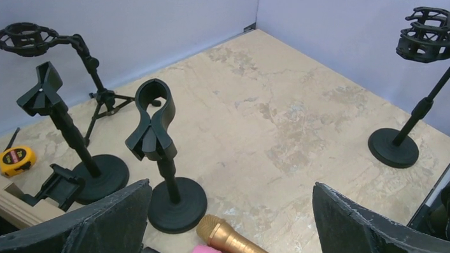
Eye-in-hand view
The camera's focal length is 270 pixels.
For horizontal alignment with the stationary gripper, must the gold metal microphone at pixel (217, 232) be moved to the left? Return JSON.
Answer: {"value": false}
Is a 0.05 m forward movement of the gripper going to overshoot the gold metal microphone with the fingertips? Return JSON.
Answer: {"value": false}
